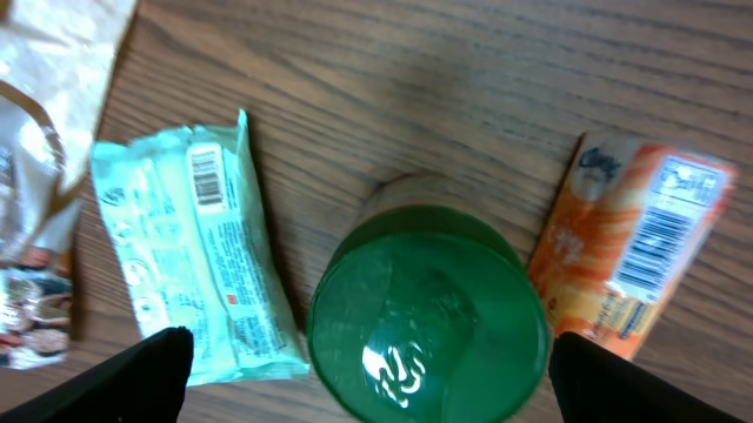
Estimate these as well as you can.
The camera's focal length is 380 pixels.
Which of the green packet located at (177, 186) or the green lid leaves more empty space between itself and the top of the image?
the green lid
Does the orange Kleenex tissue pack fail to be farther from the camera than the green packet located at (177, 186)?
yes
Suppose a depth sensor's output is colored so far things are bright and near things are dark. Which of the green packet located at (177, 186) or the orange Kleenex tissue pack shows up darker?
the orange Kleenex tissue pack
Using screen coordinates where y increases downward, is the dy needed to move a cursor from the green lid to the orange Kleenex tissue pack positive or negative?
negative
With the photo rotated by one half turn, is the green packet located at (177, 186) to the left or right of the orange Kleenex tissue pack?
right
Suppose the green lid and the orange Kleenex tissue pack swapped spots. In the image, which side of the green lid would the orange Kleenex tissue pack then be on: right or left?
left
